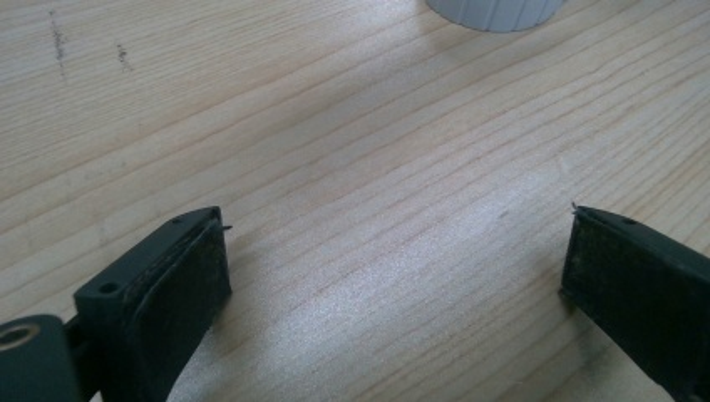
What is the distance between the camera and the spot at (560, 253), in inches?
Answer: 3.9 in
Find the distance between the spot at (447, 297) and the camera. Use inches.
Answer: 3.8 in
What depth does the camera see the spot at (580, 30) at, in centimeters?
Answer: 13.8 cm
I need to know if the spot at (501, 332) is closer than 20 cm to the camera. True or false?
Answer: true
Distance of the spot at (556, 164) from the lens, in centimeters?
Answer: 11.2 cm
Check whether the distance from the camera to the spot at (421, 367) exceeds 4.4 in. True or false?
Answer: false
